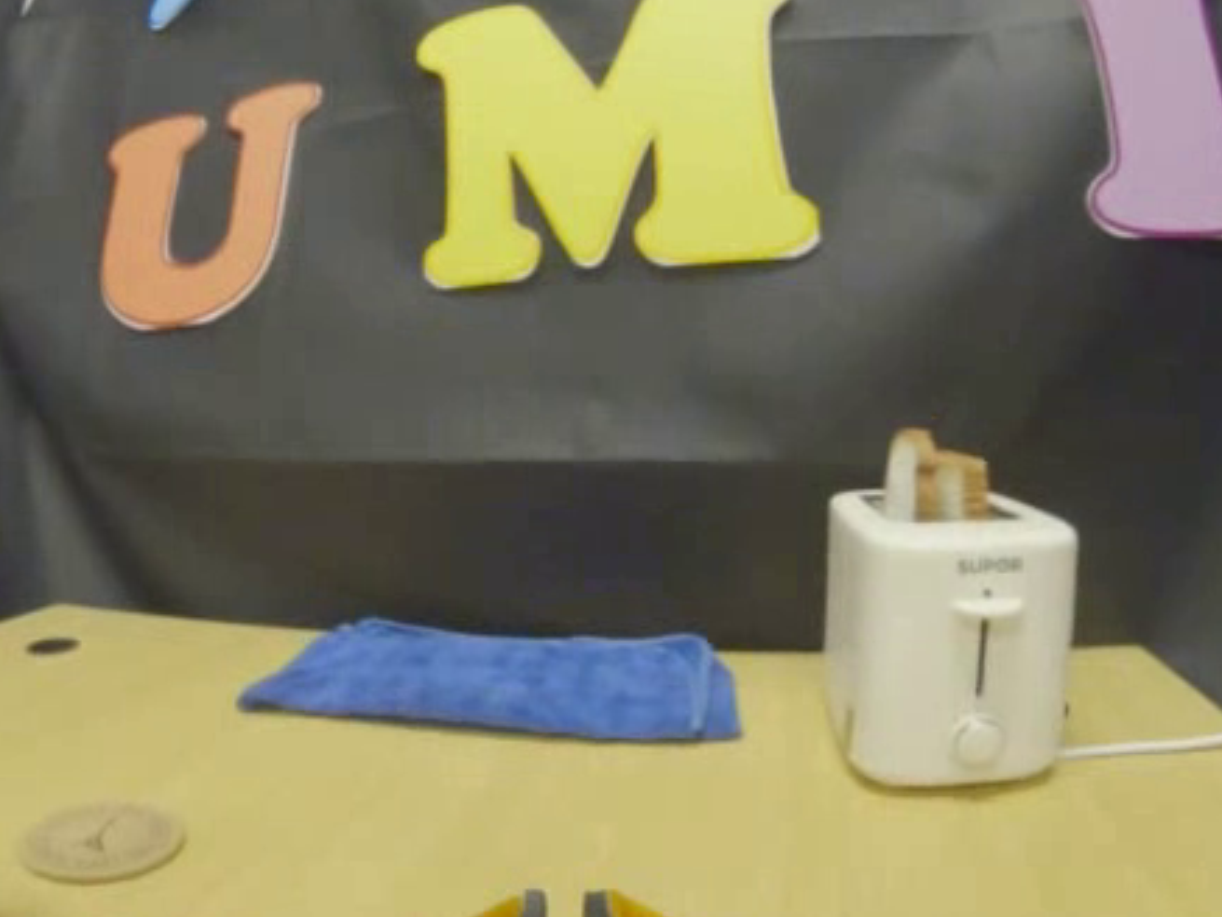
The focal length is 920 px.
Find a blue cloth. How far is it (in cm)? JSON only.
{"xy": [381, 672], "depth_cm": 70.6}
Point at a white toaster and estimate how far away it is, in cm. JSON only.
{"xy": [940, 588], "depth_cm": 44.9}
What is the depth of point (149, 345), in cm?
100.3
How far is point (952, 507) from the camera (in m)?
0.526
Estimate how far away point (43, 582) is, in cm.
117.3
